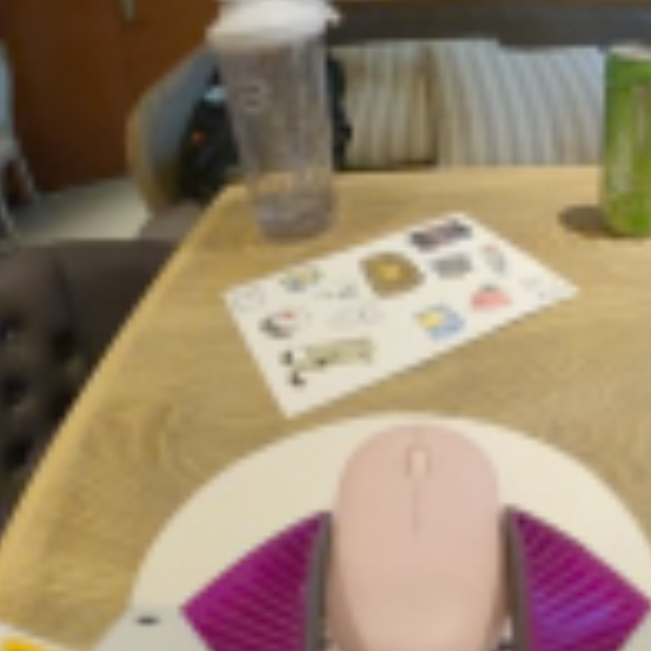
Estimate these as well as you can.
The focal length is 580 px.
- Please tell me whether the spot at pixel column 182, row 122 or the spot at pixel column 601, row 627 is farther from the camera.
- The spot at pixel column 182, row 122.
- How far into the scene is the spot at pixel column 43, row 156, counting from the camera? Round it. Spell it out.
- One hundred twenty-one inches.
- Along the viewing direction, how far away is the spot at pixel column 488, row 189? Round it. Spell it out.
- Twenty-one inches.
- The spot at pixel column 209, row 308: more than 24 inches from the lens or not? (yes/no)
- No.
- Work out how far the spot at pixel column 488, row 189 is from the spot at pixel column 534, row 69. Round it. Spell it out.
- Thirty-one inches.
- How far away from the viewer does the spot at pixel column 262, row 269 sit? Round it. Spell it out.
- Nineteen inches.
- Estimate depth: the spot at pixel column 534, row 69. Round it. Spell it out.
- Forty-four inches.
